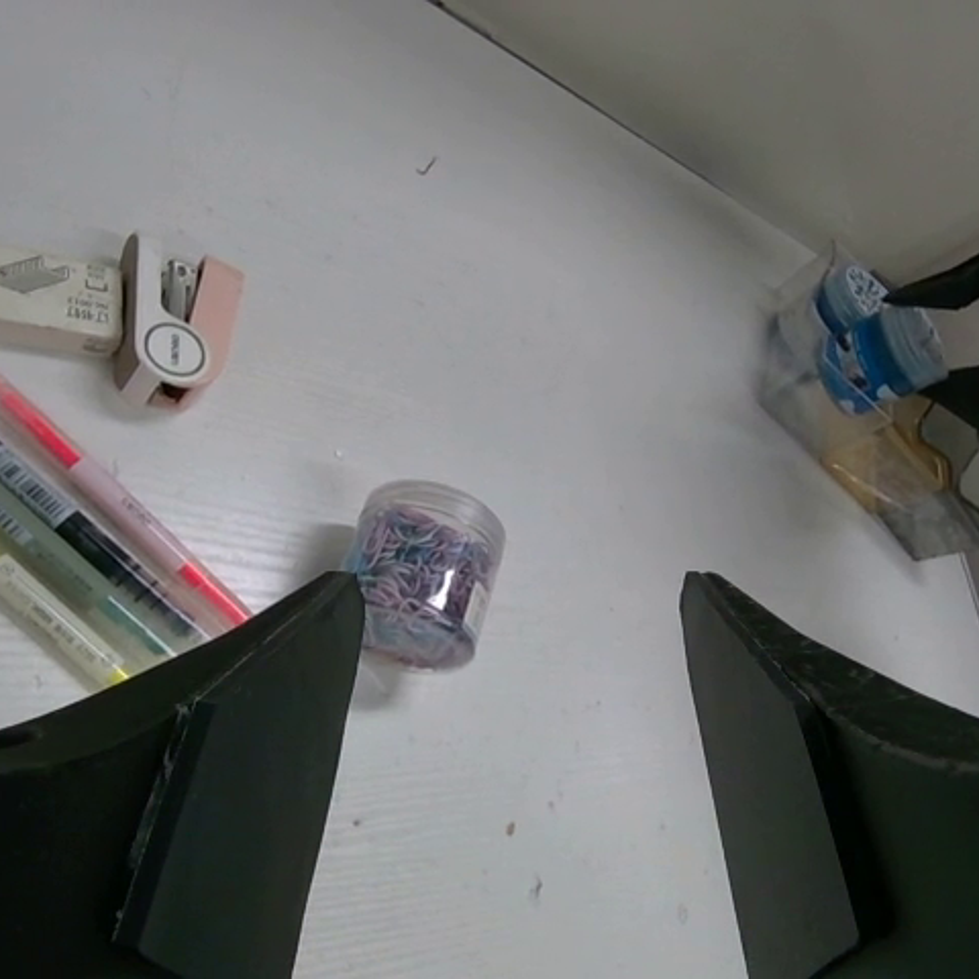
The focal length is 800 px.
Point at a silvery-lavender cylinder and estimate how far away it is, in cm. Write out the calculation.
Pixel: (427, 598)
Opposite edges: (396, 662), (444, 487)
Size in the image = sqrt((444 - 396)^2 + (662 - 487)^2) = 181 px
Physical size: about 6.9 cm
Depth = focal length * physical size / size in the image = 800 * 6.9 / 181 = 30.5 cm
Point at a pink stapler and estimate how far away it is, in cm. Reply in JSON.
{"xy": [174, 337], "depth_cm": 27.9}
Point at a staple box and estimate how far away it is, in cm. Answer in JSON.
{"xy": [21, 290], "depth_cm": 26.1}
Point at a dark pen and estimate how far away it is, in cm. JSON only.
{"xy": [35, 500], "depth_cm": 25.0}
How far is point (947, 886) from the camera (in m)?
0.06
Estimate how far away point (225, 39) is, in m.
0.38
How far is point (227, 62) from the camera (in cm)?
37.4
